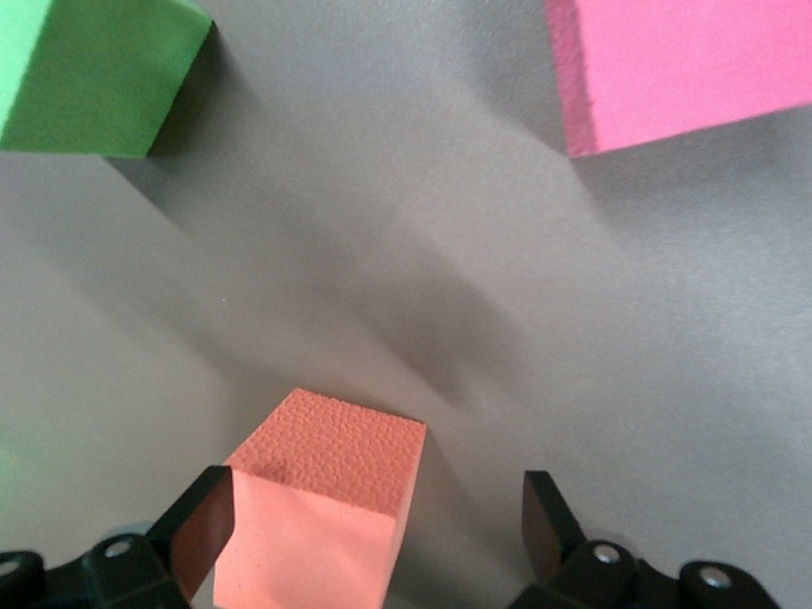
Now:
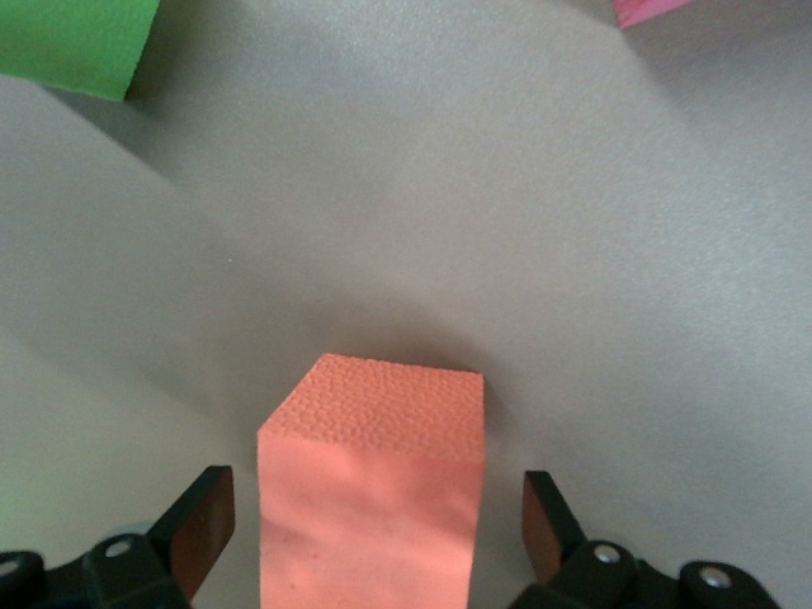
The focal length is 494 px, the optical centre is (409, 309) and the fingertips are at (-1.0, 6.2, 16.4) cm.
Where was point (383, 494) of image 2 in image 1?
[316, 528]
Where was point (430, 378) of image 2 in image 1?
[380, 425]
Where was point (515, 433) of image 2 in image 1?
[453, 480]
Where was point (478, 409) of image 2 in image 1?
[410, 462]
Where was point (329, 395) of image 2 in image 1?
[288, 434]
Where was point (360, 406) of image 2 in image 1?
[312, 448]
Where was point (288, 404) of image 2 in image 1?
[252, 440]
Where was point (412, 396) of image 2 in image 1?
[359, 442]
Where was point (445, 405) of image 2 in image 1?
[384, 454]
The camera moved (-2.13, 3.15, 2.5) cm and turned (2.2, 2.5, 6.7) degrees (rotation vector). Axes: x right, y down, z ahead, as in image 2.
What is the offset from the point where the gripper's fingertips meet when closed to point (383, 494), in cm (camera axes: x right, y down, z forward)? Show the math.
Same point in image 1: (316, 528)
Lens distortion: small
With the camera's turn undone = (316, 528) rotated by (-2.2, -2.5, -6.7) degrees = (320, 564)
Shift in y = 564 − 494 = 70 px
Pixels from centre = 564 − 309 = 255 px
Depth = (focal length × move down − pixels from centre × move ahead) / shift = (494 × 3.15 − 255 × 2.5) / 70 = (1556.1 − 637.5) / 70 = 918.6 / 70 = 13.1 cm
Right of the camera = (x − centre x) × depth / focal length = (383 − 409) × 13.1 / 494 = -0.7 cm
Down from the camera = (y − centre y) × depth / focal length = (494 − 309) × 13.1 / 494 = 4.9 cm
From the fingertips = (right, down, depth) − fingertips = (-0.7, 4.9, 13.1) − (-1.0, 6.2, 16.4) = (0.3, -1.3, -3.3) cm
Between the fingers? maybe
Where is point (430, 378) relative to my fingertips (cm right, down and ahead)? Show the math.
Same point in image 1: (380, 425)
Lens distortion: small
With the camera's turn undone = (380, 425) rotated by (-2.2, -2.5, -6.7) degrees = (373, 449)
Shift in y = 449 − 378 = 71 px
Pixels from centre = 449 − 309 = 140 px
Depth = (focal length × move down − pixels from centre × move ahead) / shift = (494 × 3.15 − 140 × 2.5) / 71 = (1556.1 − 350) / 71 = 1206.1 / 71 = 17.0 cm
Right of the camera = (x − centre x) × depth / focal length = (430 − 409) × 17.0 / 494 = 0.7 cm
Down from the camera = (y − centre y) × depth / focal length = (378 − 309) × 17.0 / 494 = 2.4 cm
From the fingertips = (right, down, depth) − fingertips = (0.7, 2.4, 17.0) − (-1.0, 6.2, 16.4) = (1.7, -3.8, 0.6) cm
Between the fingers? no
